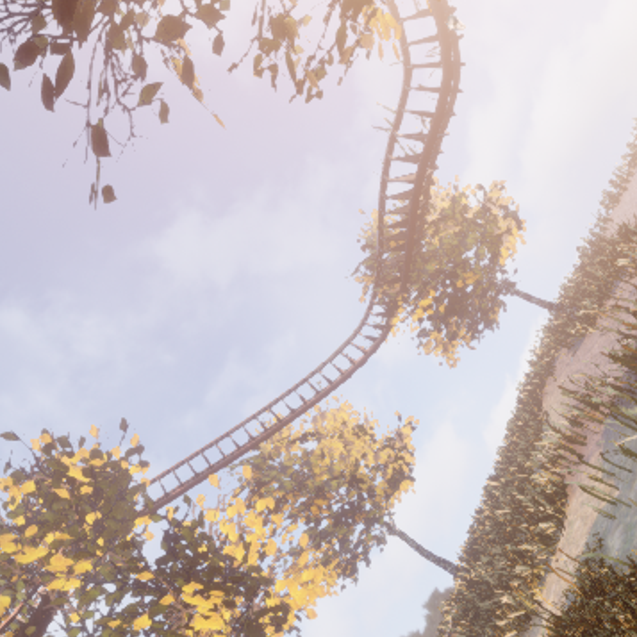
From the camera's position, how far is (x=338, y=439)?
34.5 meters

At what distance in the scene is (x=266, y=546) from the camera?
76.2ft

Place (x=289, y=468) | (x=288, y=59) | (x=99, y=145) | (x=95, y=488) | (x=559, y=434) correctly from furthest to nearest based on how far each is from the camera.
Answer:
(x=289, y=468) > (x=95, y=488) > (x=559, y=434) > (x=288, y=59) > (x=99, y=145)

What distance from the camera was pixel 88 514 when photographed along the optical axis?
903 inches

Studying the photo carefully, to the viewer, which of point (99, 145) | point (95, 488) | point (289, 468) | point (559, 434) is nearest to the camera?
point (99, 145)

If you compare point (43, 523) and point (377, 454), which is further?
point (377, 454)

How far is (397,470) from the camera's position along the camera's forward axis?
31402 millimetres

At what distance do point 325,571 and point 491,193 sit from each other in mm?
21082

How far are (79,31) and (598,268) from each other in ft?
90.6

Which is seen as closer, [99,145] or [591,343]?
[99,145]

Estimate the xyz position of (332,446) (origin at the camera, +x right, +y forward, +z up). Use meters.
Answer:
(0.92, 34.27, -7.78)

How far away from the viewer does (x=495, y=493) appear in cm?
2804

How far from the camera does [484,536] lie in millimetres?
26232

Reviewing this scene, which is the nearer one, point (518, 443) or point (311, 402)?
point (518, 443)

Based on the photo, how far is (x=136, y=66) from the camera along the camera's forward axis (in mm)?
7419

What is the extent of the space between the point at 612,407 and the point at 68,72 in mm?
13721

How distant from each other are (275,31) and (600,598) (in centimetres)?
1068

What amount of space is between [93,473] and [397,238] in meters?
16.2

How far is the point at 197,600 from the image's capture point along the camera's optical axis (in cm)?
1750

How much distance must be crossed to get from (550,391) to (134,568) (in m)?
20.6

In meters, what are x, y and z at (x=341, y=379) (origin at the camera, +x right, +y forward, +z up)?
(1.35, 31.78, -3.42)

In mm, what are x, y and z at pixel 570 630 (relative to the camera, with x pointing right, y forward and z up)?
(4594, 10113, -5695)

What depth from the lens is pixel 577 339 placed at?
25297 mm
